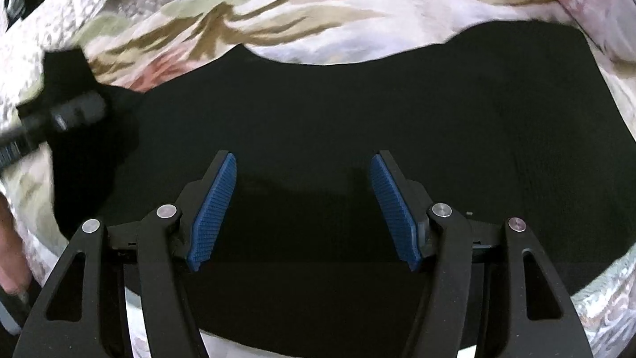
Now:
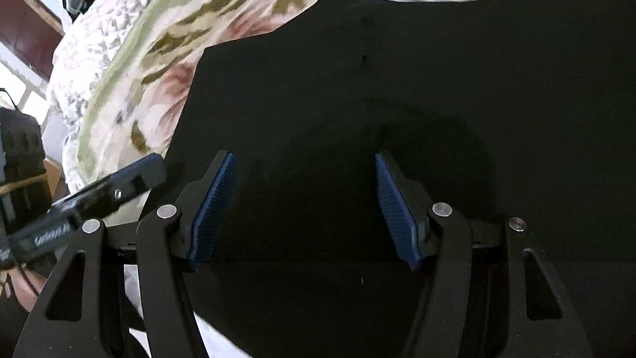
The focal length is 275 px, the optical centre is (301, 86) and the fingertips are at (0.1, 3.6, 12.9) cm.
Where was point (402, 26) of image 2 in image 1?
[284, 79]
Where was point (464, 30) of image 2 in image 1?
[321, 86]
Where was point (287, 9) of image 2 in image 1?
[201, 57]
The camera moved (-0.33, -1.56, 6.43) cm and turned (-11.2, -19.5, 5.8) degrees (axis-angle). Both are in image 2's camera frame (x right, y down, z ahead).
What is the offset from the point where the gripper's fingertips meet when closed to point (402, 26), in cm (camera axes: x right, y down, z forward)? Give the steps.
In image 1: (284, 79)
Lens distortion: too large to triangulate
Depth ≈ 14.5 cm
Right of the camera ≈ 5.7 cm
Down from the camera ≈ -3.4 cm
Offset = (right, down, depth) − fingertips = (5.7, -3.4, 14.5) − (0.1, 3.6, 12.9) = (5.6, -7.0, 1.6) cm
Would closing now pinch that exact spot? no
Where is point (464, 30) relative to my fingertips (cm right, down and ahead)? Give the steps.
In image 1: (321, 86)
Lens distortion: too large to triangulate
Depth ≈ 12.0 cm
Right of the camera ≈ 8.3 cm
Down from the camera ≈ -2.9 cm
Offset = (right, down, depth) − fingertips = (8.3, -2.9, 12.0) − (0.1, 3.6, 12.9) = (8.2, -6.5, -0.9) cm
Would closing now pinch that exact spot? no
